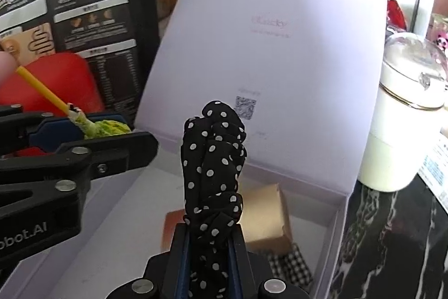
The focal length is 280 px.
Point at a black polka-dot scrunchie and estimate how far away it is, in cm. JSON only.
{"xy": [212, 148], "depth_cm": 12.0}
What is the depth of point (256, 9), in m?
0.245
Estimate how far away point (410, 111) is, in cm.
19.4
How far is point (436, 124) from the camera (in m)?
0.196
